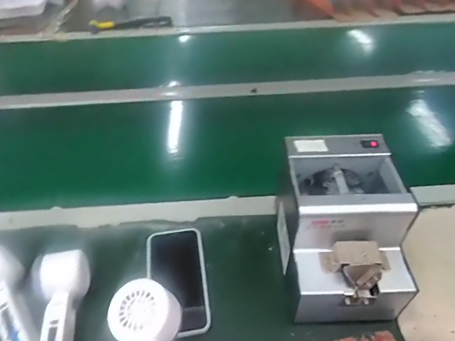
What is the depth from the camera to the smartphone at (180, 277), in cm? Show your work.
Edges: (171, 230), (184, 337)
True size parallel to the image plane ≈ 13.8 cm
Size in the image = √((184 - 171)² + (337 - 230)²) = 108 px
Focal length ≈ 360 px
Depth = focal length · true size / size in the image = 360 · 13.8 / 108 = 46.0 cm
